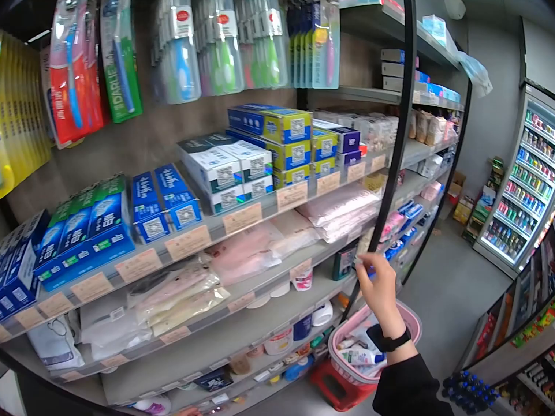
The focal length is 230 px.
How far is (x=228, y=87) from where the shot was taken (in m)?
0.262

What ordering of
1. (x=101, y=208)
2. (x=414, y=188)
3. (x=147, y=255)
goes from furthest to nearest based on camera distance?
(x=414, y=188)
(x=101, y=208)
(x=147, y=255)

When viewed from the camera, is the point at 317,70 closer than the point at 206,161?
No

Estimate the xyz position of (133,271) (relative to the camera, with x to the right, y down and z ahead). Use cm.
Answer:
(-17.2, 7.4, 22.1)

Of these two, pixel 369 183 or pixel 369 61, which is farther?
pixel 369 61

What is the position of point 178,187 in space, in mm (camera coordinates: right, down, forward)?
(-146, -32, 310)

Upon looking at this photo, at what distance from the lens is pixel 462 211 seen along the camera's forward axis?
87.20 inches

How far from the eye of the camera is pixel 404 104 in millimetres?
373

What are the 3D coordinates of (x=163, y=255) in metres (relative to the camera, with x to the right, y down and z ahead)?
(-0.137, 0.055, 0.242)

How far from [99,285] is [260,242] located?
279 millimetres

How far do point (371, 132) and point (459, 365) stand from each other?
182.4cm

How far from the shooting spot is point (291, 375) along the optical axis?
1.026 metres

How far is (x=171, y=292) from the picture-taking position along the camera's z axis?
1.003ft

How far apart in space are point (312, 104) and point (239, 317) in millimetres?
666

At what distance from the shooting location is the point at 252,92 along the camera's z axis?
0.540 m

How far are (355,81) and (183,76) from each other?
0.763 metres

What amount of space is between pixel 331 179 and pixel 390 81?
640mm

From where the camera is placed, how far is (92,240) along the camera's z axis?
0.206m

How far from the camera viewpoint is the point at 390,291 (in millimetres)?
373

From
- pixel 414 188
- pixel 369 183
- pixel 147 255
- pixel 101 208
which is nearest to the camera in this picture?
pixel 147 255

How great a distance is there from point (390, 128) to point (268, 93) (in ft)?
1.161

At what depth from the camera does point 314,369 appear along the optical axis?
3.868 ft

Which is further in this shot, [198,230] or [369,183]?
[369,183]
